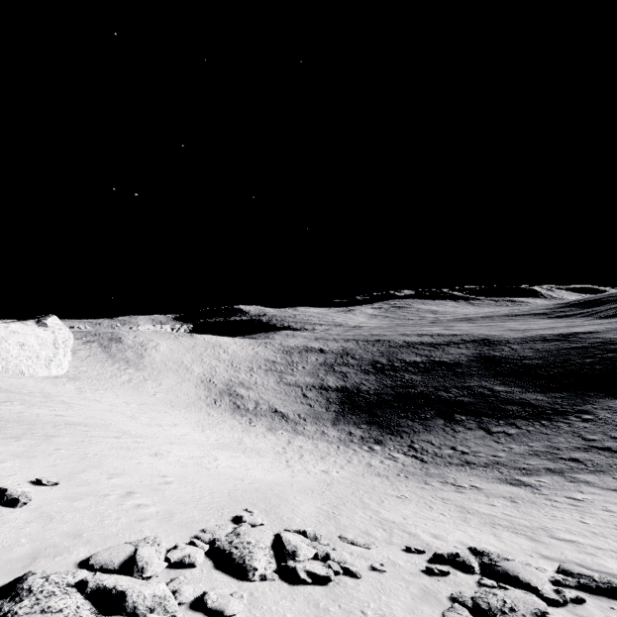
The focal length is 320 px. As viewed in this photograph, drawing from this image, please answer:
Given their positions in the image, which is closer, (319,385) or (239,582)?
(239,582)

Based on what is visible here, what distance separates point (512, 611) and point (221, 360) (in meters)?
66.7

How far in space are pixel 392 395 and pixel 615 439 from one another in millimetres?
29256

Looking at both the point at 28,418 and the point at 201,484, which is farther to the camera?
the point at 28,418

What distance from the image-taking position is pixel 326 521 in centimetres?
1365

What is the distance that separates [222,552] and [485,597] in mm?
6916

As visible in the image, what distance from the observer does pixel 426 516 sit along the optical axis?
16714mm

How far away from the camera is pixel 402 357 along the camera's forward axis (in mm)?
76146

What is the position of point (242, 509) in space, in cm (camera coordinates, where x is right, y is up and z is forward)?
(-271, -826, 1298)

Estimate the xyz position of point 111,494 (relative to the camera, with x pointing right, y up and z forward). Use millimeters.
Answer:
(-6871, -6533, 11119)

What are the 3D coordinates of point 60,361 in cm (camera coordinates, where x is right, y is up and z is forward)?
(-3231, -713, 4165)

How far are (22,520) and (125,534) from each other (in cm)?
250

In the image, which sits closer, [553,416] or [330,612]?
[330,612]

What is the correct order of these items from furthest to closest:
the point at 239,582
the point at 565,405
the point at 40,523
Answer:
1. the point at 565,405
2. the point at 40,523
3. the point at 239,582

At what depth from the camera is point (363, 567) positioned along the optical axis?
964cm

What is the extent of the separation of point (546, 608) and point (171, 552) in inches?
379

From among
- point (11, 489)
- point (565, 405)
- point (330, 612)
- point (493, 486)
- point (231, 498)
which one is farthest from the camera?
point (565, 405)

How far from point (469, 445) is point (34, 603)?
36637 mm

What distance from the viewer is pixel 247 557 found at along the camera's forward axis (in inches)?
327

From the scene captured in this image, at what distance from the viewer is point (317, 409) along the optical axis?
169 feet

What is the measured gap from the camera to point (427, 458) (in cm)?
3186

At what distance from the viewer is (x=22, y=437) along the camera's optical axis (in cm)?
1423

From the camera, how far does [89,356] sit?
5306 centimetres
